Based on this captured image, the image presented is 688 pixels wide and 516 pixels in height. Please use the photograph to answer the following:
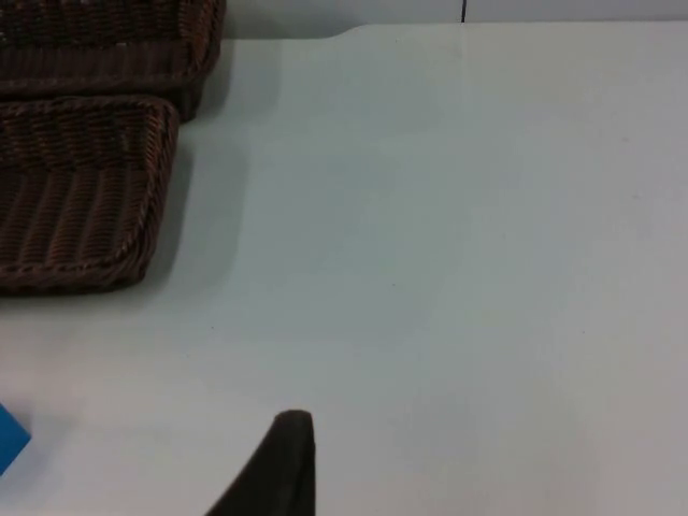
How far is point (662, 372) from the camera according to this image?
43.1cm

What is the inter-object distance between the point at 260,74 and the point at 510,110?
25.2cm

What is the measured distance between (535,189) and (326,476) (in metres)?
0.297

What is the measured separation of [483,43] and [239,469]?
504 mm

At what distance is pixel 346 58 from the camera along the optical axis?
683 mm

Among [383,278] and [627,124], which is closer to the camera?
[383,278]

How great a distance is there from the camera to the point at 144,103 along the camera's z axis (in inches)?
21.13

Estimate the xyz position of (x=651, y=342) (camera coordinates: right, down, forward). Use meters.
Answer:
(0.209, 0.044, 0.447)

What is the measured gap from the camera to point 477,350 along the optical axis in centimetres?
44.9

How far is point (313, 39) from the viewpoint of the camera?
2.434 feet

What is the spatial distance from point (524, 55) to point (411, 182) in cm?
22.0

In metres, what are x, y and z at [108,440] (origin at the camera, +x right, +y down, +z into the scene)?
(-0.150, 0.105, 0.422)

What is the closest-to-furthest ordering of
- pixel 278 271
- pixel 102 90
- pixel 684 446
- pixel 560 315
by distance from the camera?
pixel 684 446, pixel 560 315, pixel 278 271, pixel 102 90

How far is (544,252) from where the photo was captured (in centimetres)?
50.3

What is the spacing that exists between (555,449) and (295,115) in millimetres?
385

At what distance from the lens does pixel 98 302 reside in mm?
493

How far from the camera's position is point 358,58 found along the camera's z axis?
68.2cm

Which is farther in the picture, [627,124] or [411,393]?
[627,124]

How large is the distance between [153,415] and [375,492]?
154mm

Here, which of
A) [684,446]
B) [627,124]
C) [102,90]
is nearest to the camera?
[684,446]

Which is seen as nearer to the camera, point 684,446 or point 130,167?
point 684,446

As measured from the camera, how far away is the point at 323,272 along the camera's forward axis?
50.1cm

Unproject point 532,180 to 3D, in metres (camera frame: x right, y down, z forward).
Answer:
(0.160, -0.081, 0.553)
